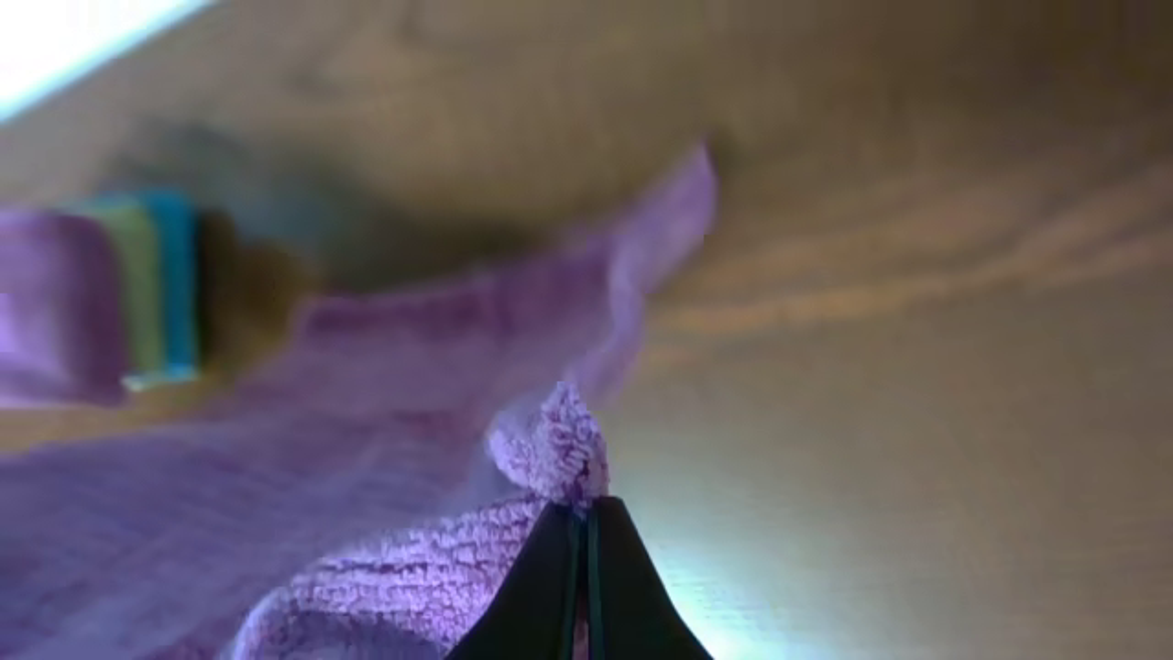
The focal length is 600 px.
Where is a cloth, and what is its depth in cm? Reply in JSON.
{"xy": [63, 332], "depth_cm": 34.8}
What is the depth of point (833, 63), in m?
0.289
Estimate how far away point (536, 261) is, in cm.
34.5
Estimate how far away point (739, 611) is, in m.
0.292
